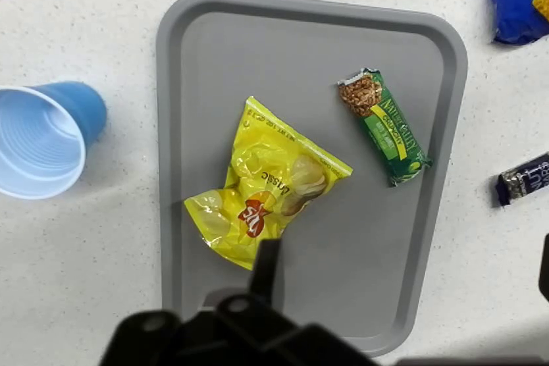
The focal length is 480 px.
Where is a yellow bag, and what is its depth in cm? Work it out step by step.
Pixel: (266, 180)
Edge pixels: (215, 252), (300, 134)
Apparent span = √((300 − 215)² + (252 − 134)²) = 145 px
Real span ≈ 14.7 cm
Distance = focal length × real span ÷ apparent span = 480 × 14.7 ÷ 145 = 48.7 cm
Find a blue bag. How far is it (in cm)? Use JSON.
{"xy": [528, 4], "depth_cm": 43.8}
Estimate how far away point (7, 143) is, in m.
0.413
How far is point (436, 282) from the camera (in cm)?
60.1
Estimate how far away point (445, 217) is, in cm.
56.7
